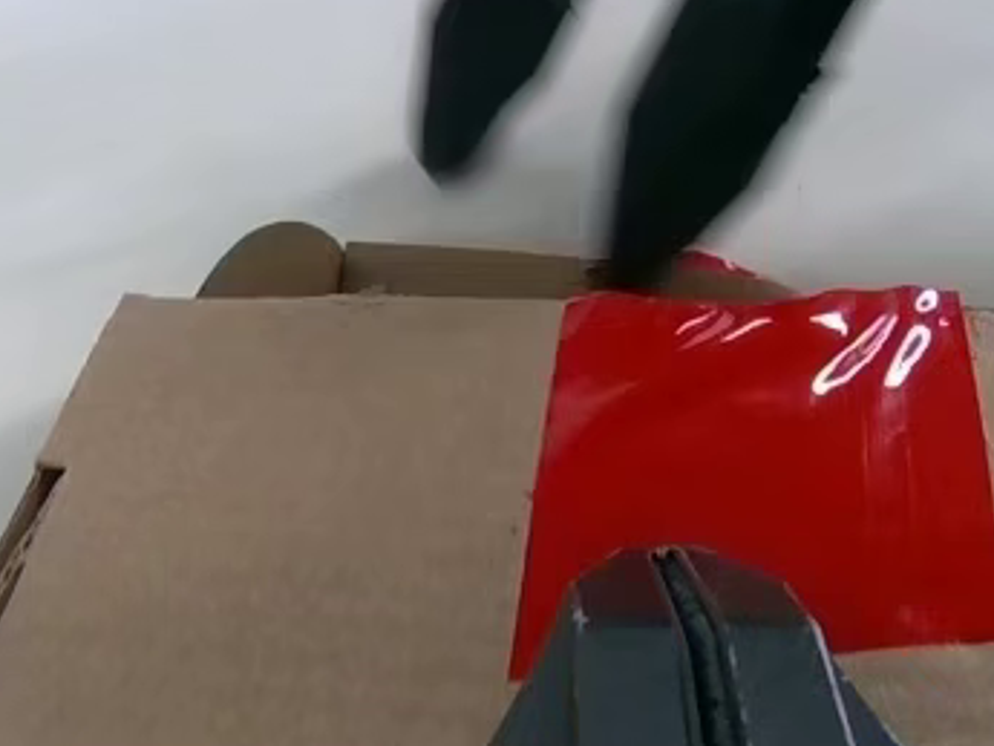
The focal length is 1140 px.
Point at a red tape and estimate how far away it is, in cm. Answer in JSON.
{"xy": [767, 470], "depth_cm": 11.5}
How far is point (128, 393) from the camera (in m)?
0.133
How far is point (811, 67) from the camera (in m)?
0.167
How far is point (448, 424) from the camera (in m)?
0.124
